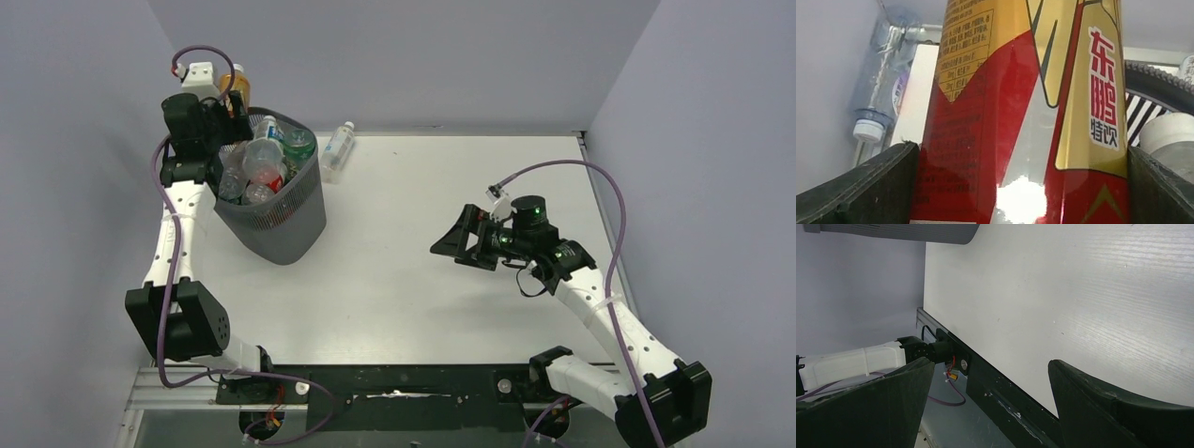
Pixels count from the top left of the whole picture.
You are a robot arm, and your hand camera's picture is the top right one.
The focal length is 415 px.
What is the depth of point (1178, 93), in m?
0.20
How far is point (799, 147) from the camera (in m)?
0.40
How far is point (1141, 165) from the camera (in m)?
0.12
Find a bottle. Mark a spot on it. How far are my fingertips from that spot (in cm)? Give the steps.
Where the fingertips would meet: at (1020, 152), depth: about 14.9 cm
Bottle: at (1034, 93), depth: about 11.4 cm
Ahead = object depth - fingertip depth = 11.4 - 14.9 = -3.5 cm
Right of the fingertips: about 0.5 cm
Down from the fingertips: about -2.0 cm
Total distance = sqrt(ahead^2 + right^2 + down^2) = sqrt((-3.5)^2 + 0.5^2 + (-2.0)^2) = 4.1 cm
